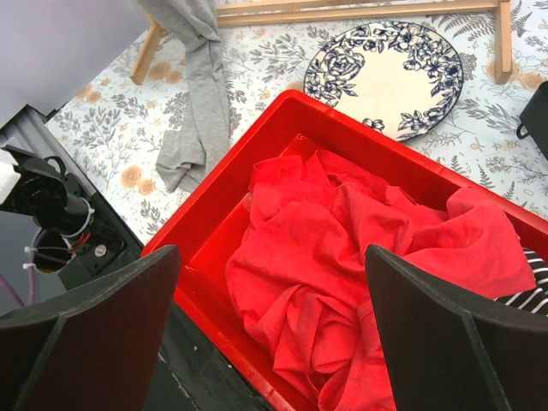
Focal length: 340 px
The striped cloth at x=533, y=301 stays put; if you carried the red cloth at x=300, y=294 there, would you move it right or left across the image? Answer: Right
Can you confirm whether the red tray at x=206, y=229 is to the right of the gripper? Answer: No
Using the red tray at x=206, y=229 as the baseline, is the striped cloth at x=533, y=301 farther from the camera or closer to it? Answer: Closer
To get to the red cloth at x=300, y=294, does the red tray at x=206, y=229 need to travel up or down in the frame? Answer: Down
On the screen, to get to the red tray at x=206, y=229, which vertical direction does the striped cloth at x=533, y=301 need to take? Answer: Up
